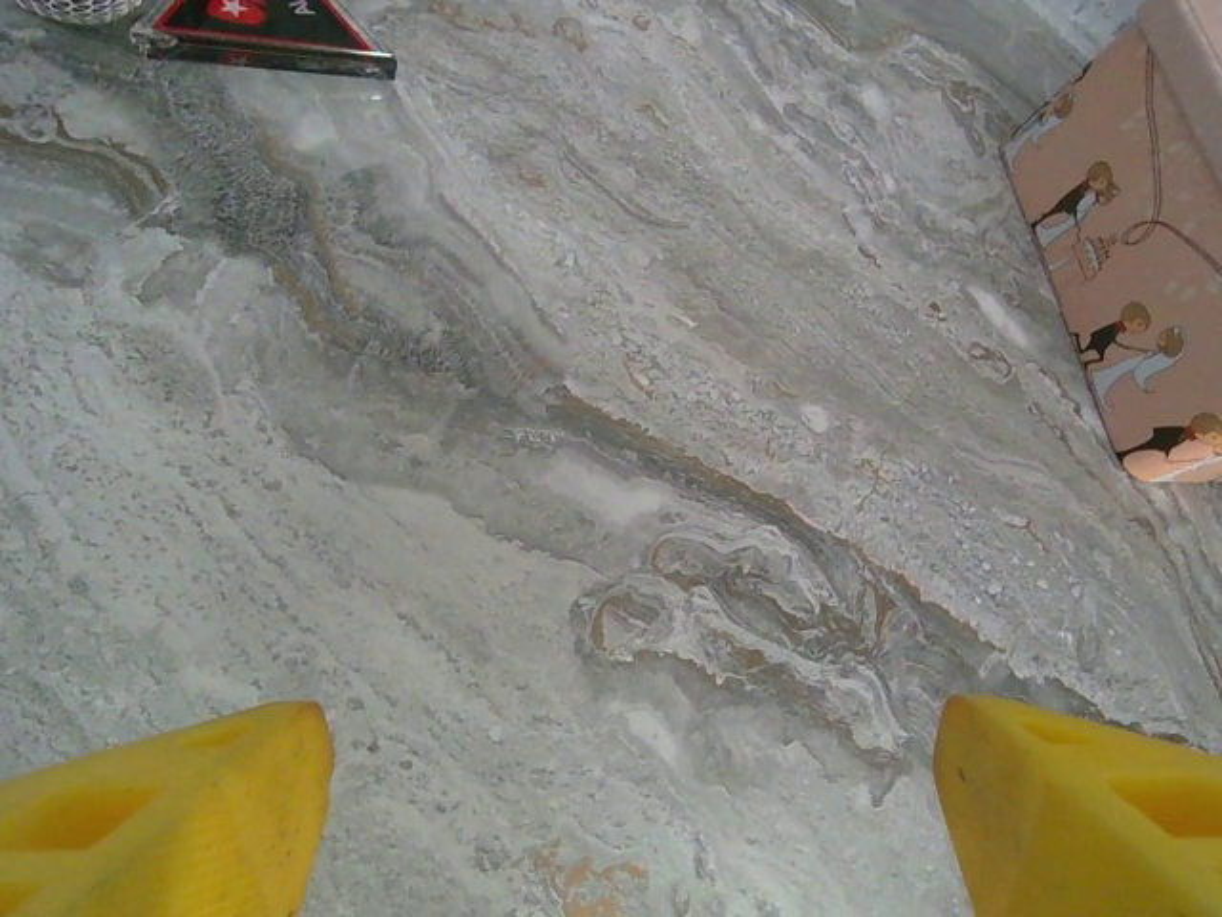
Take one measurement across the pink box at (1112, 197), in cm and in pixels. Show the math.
Actual size ≈ 16.1 cm
Edges: (1112, 44), (1112, 444)
Size in the image = 444 - 44 = 400 px
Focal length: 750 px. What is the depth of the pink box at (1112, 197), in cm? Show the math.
Distance = focal length · actual size / size in the image = 750 · 16.1 / 400 = 30.2 cm
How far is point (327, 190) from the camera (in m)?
0.21
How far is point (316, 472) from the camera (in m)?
0.18
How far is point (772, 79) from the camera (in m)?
0.31
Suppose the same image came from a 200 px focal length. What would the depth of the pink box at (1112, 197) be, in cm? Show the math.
Distance = focal length · actual size / size in the image = 200 · 16.1 / 400 = 8.1 cm
